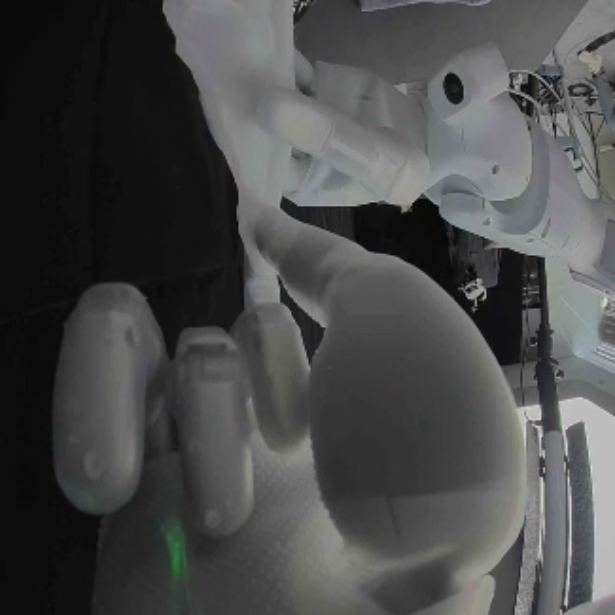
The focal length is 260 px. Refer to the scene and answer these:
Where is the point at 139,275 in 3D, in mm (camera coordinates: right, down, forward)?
(-357, -54, 472)

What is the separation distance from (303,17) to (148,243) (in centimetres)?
46.9

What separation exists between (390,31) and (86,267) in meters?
0.663

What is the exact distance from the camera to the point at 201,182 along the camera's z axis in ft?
2.074

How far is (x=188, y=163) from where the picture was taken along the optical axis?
58.4 cm

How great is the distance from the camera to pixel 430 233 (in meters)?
2.306

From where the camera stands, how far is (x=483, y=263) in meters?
1.942

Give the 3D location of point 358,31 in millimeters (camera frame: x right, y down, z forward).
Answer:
(90, -402, 352)

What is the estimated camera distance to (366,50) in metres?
0.402

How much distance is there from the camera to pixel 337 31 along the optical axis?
0.353 meters

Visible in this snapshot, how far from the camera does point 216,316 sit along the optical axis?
2.314 ft

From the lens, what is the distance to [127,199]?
17.23 inches

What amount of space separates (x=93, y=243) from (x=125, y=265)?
0.258 feet

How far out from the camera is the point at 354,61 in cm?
43.6

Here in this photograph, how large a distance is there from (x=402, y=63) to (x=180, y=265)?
0.640 m

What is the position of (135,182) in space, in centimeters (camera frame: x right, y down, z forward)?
(-37.0, -21.3, 44.9)
